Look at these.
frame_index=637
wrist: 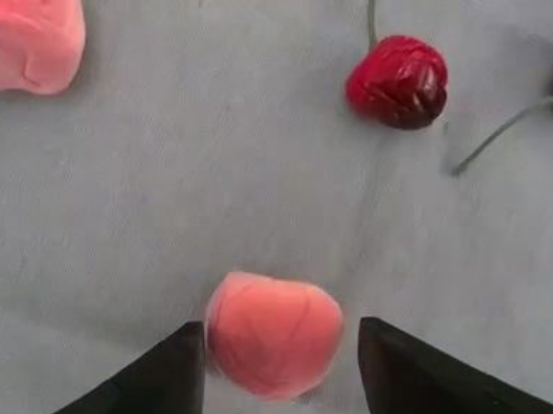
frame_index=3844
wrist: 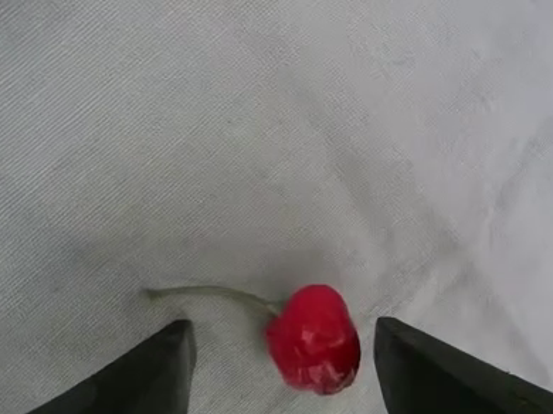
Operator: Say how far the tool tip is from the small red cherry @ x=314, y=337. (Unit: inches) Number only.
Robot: 0.6
